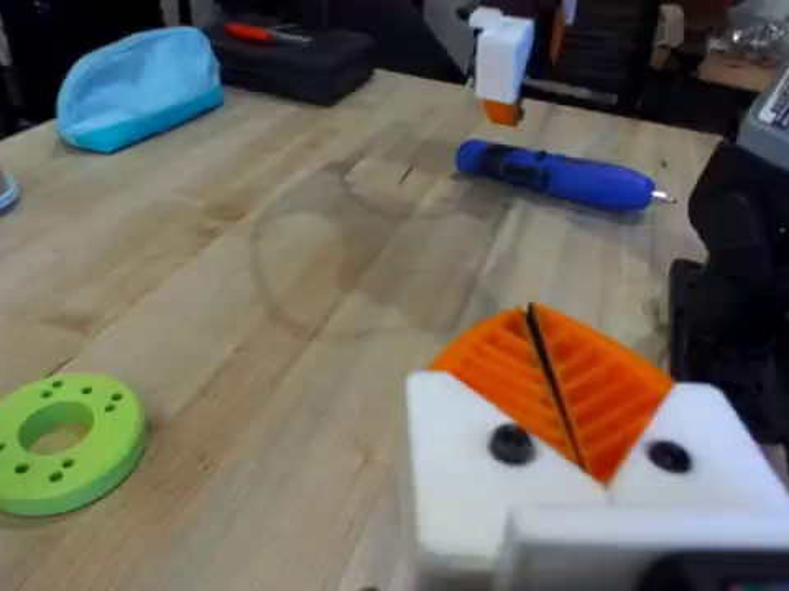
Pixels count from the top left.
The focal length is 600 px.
The blue screwdriver: how wide? Tell me briefly.
Answer:
To grasp the blue screwdriver, the gripper must open about 4.1 cm.
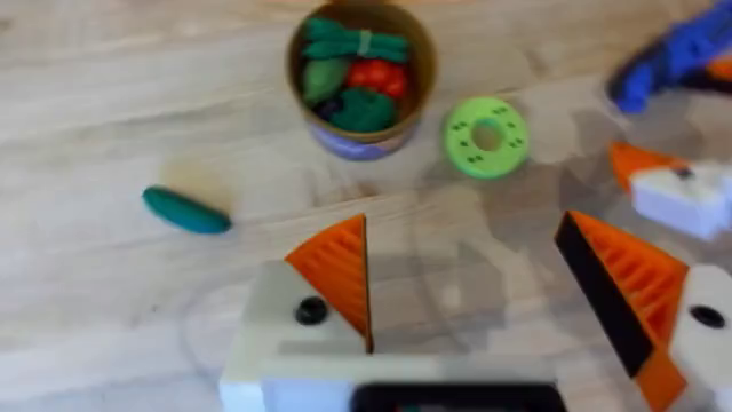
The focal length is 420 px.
The dark green vegetable located at 181,211: how wide? Tell me briefly.
Answer:
To grasp the dark green vegetable located at 181,211, the gripper must open about 2.8 cm.
